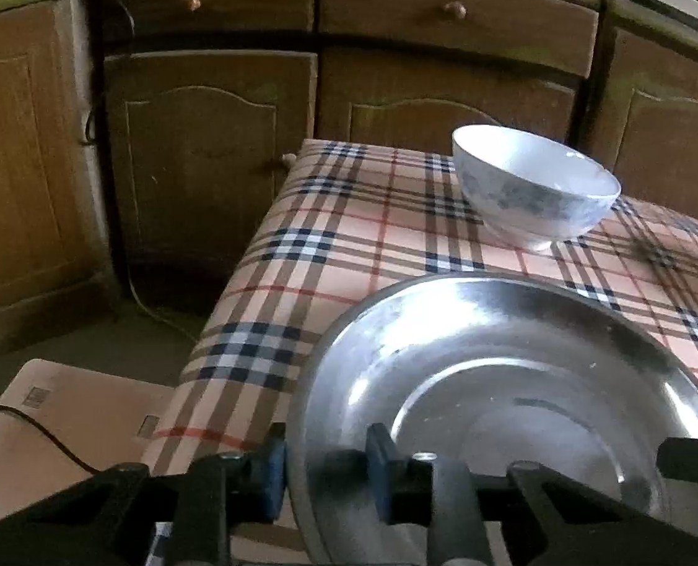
Seen from the camera, the spot at (x=488, y=200) lies at a depth of 0.29 metres.
The photo places the spot at (x=139, y=234) at a depth of 0.81 metres.
The depth of the spot at (x=515, y=286) minus the depth of the spot at (x=135, y=469) comes out to 0.14 metres.
Comparing the spot at (x=415, y=168) with the spot at (x=392, y=510), the object at greater depth is the spot at (x=415, y=168).
From the spot at (x=515, y=286) to the spot at (x=392, y=510) it is 0.15 metres.
In this image, the depth of the spot at (x=331, y=544) is roughly 0.11 metres.
The spot at (x=488, y=200) and the spot at (x=135, y=469) are 0.27 metres apart.
